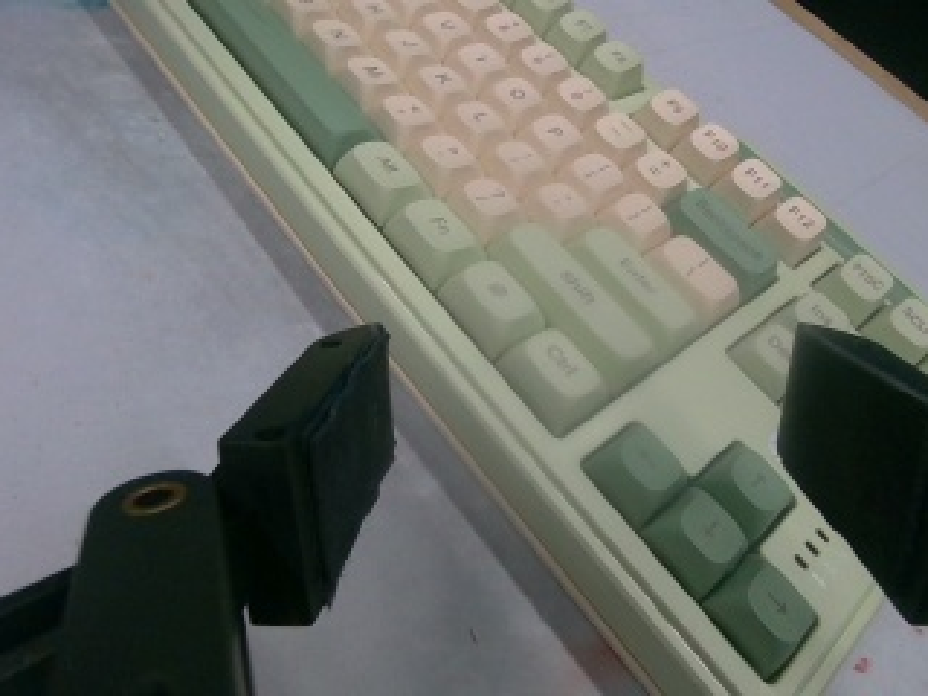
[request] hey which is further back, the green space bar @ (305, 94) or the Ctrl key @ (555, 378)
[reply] green space bar
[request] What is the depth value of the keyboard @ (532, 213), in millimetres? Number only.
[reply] 175
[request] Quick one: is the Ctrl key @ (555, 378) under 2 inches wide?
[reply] Yes
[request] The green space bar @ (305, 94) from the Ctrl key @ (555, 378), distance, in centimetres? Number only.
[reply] 10.6
